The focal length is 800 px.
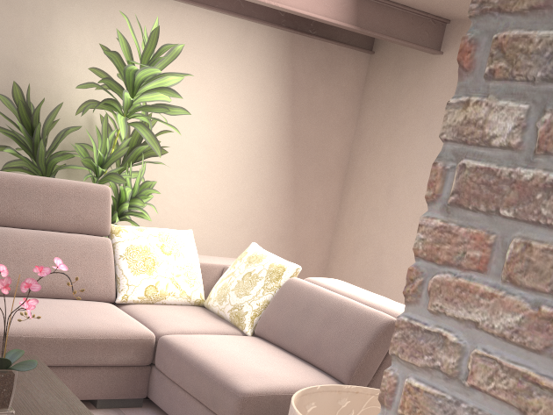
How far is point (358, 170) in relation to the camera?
19.8 ft

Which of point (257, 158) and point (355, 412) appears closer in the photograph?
point (355, 412)

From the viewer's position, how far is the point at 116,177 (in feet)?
14.3

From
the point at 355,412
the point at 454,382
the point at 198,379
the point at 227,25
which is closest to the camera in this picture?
the point at 454,382

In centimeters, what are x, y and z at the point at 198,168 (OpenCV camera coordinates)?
(-52, -25, 546)

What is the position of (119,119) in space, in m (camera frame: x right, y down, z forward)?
(-0.83, -0.45, 4.34)

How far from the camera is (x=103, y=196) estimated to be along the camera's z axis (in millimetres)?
4159

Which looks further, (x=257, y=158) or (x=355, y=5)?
(x=257, y=158)

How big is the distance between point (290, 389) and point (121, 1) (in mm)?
2870

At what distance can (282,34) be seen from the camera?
5.66 metres

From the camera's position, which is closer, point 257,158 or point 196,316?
point 196,316

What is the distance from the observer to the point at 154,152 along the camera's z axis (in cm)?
488

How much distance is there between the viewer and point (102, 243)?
4099 mm

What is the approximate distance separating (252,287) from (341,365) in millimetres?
842

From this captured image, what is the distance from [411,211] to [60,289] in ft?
8.46

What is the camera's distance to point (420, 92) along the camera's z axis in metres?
5.59

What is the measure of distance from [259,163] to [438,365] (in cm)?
468

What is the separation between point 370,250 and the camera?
5.79 m

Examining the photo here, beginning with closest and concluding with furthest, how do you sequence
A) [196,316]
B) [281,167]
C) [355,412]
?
[355,412] < [196,316] < [281,167]

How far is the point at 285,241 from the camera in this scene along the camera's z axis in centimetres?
594

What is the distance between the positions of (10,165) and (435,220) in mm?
3905

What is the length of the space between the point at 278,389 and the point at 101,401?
950mm

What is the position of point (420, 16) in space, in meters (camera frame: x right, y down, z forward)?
(0.89, -1.16, 5.35)
